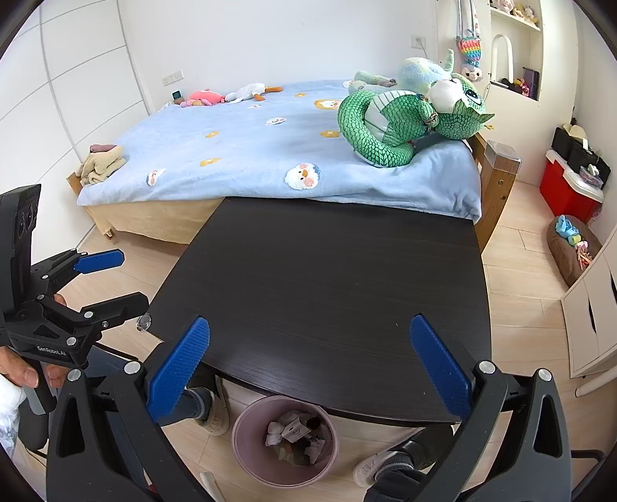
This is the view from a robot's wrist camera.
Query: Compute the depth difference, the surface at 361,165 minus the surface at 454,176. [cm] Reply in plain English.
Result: Just about 7.7 cm.
